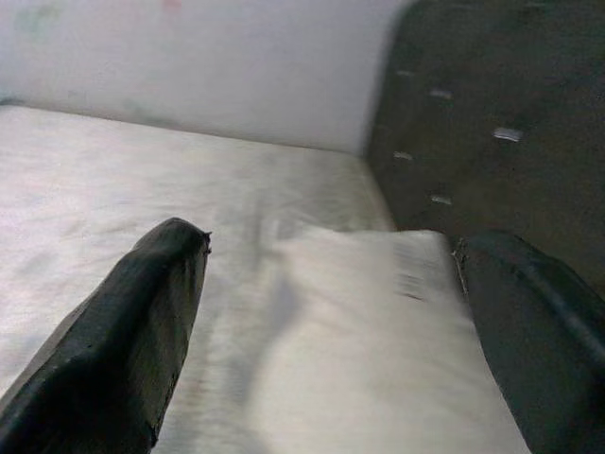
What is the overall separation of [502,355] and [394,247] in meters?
0.546

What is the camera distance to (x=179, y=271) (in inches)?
3.06

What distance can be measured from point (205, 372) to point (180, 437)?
3.69 inches

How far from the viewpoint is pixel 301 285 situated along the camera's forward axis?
518 mm

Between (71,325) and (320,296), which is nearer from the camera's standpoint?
(71,325)

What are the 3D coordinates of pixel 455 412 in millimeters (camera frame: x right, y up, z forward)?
(145, -180, 365)

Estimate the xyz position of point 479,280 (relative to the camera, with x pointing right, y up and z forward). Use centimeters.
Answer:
(4.2, -1.4, 9.2)

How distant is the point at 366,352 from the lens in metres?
0.409

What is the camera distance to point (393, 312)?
46.8 cm

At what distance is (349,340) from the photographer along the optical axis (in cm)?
41.8

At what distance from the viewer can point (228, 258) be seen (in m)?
0.767

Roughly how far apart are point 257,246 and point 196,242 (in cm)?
73.4

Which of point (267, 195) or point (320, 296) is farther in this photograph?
point (267, 195)

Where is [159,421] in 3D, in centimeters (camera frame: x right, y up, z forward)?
(-2.9, -4.0, 7.7)

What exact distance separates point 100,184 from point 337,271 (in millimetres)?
690

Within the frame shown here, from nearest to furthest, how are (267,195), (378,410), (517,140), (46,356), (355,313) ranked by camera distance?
(46,356) < (378,410) < (355,313) < (517,140) < (267,195)

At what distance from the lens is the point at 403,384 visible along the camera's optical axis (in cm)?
38.4

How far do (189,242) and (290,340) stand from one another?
0.357 meters

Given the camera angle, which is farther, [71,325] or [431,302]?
[431,302]

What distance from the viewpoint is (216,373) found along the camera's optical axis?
0.547 m

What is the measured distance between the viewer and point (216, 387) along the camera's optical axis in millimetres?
527

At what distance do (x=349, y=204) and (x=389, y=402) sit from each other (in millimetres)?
709

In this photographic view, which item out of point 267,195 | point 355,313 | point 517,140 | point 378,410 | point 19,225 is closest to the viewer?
point 378,410
